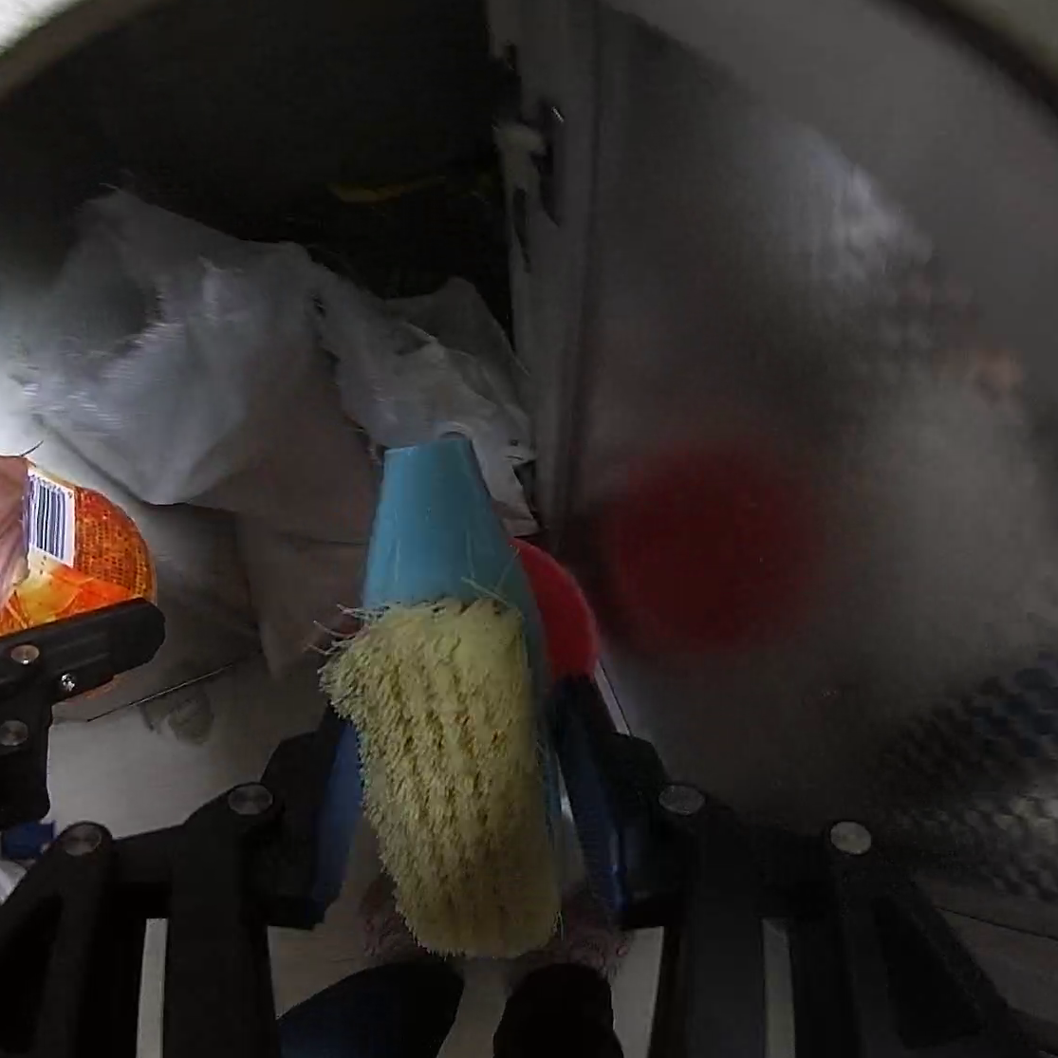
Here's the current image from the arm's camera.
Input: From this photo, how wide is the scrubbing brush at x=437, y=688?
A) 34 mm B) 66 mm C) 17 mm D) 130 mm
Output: A
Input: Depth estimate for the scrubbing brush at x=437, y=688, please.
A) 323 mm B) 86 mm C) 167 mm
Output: B
